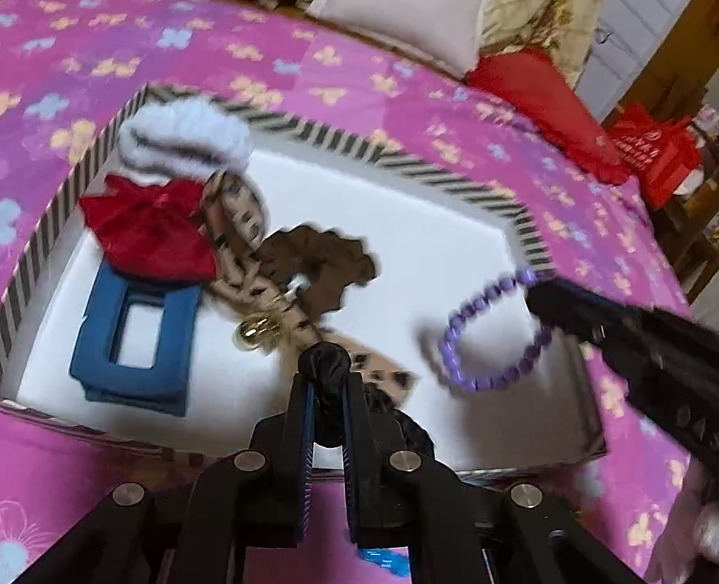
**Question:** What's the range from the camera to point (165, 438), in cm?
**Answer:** I'd estimate 14.4 cm.

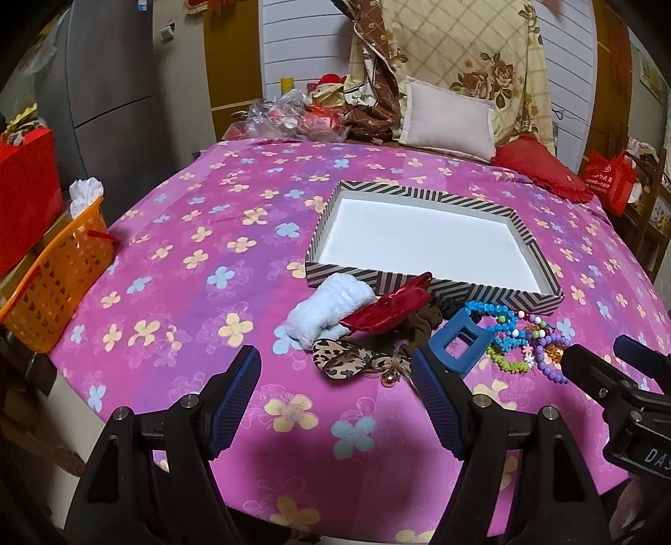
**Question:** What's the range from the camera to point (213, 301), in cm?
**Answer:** I'd estimate 28.4 cm.

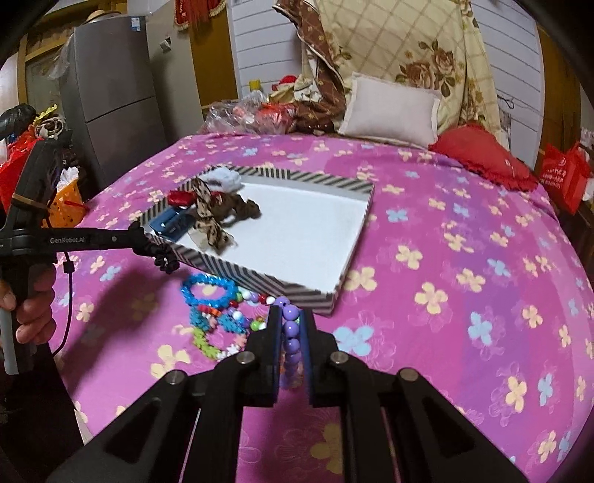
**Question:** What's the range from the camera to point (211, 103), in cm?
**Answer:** I'd estimate 122.3 cm.

